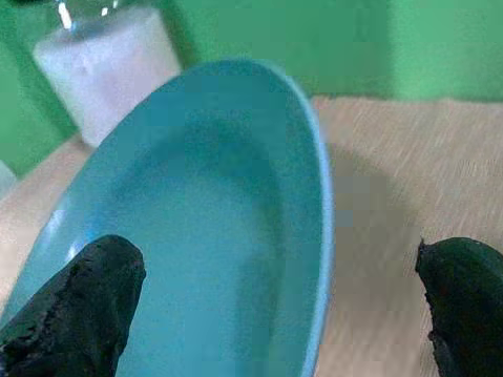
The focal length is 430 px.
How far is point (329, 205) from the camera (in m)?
0.101
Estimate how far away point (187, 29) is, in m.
0.355
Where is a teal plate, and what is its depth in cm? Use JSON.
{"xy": [211, 176], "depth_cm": 19.0}
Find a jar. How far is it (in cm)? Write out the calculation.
Pixel: (95, 33)
Endpoints: (36, 64), (160, 14)
Apparent size = √((160 − 36)² + (64 − 14)²) = 134 px
Actual size ≈ 10.1 cm
Depth = focal length × actual size / apparent size = 430 × 10.1 / 134 = 32.4 cm
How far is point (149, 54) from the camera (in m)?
0.325
